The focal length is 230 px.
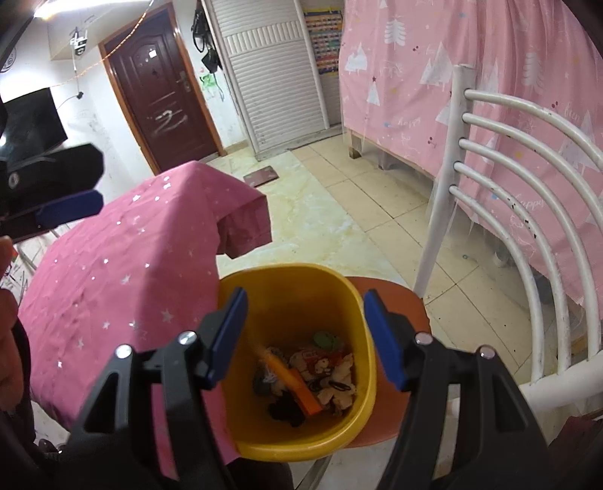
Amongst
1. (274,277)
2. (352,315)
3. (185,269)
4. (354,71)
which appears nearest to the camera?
(185,269)

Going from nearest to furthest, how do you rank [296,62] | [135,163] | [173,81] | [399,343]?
[399,343] → [296,62] → [173,81] → [135,163]

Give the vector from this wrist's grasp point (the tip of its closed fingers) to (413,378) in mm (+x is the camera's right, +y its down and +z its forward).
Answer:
(34, 10, -70)

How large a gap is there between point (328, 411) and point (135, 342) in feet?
1.070

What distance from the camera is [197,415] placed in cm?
4.3

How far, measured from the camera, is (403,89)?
939mm

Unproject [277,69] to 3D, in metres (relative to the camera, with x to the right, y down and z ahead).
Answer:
(-0.239, -1.425, 1.580)

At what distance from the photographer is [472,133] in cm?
68.0

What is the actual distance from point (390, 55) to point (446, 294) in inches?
48.06

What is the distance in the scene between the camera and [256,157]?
2058 mm

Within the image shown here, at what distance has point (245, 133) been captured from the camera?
195.1cm

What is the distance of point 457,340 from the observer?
2.247 feet

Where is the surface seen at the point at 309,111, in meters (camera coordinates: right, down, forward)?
(0.036, -1.174, 1.926)

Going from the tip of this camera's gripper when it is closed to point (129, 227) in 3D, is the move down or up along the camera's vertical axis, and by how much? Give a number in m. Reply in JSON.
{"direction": "up", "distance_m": 0.050}

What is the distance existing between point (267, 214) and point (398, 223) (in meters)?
0.888

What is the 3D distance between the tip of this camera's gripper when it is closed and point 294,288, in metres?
0.185

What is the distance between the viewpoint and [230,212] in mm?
406

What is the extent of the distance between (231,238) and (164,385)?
0.431 meters

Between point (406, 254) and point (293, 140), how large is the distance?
1568 mm

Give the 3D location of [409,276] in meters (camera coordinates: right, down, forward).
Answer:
(0.456, 0.170, 0.942)

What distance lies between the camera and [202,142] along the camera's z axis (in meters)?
2.332

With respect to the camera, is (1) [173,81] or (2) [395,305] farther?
(1) [173,81]

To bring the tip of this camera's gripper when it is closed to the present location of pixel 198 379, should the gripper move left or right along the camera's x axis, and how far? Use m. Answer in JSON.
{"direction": "left", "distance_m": 0.037}

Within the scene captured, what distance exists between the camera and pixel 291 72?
1631 mm

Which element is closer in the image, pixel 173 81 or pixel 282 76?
pixel 282 76

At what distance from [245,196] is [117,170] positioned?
2.500 m
